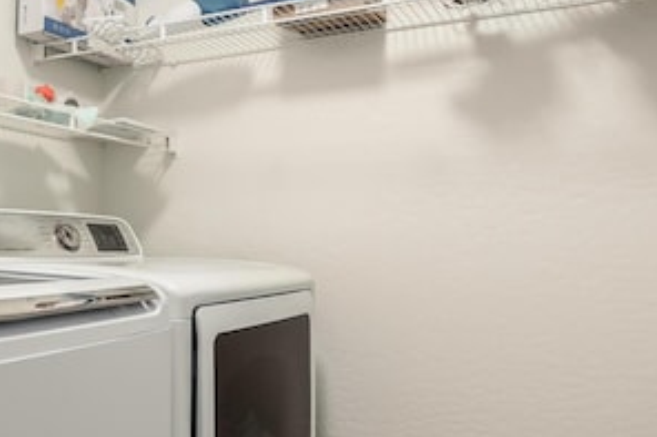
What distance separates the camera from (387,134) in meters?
1.90

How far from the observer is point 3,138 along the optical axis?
1.83 metres

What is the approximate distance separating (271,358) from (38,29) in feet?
3.89

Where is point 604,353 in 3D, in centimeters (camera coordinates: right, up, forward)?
(66, -32, 171)

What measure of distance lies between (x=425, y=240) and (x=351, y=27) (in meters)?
0.65

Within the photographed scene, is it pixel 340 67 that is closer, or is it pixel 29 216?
pixel 29 216

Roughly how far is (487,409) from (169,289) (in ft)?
3.38

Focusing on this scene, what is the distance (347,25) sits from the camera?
1890 mm

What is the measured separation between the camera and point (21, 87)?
1891mm

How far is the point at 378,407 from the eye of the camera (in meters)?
1.91

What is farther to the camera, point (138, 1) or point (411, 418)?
point (138, 1)

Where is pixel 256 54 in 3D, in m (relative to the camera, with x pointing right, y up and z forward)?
(-0.23, 0.52, 2.04)

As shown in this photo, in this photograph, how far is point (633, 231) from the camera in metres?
1.69

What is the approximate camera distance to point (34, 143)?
1950 millimetres

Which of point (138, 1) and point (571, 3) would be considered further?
point (138, 1)

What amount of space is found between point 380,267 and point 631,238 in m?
0.62

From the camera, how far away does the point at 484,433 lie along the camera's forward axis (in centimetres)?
181

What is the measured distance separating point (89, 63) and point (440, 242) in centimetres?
133

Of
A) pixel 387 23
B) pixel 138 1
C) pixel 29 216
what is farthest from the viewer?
pixel 138 1

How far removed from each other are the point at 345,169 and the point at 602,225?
0.68m

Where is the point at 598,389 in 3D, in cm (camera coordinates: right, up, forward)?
(64, -41, 172)

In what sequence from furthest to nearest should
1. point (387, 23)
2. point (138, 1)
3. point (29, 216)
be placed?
point (138, 1)
point (387, 23)
point (29, 216)

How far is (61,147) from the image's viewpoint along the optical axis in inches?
81.0
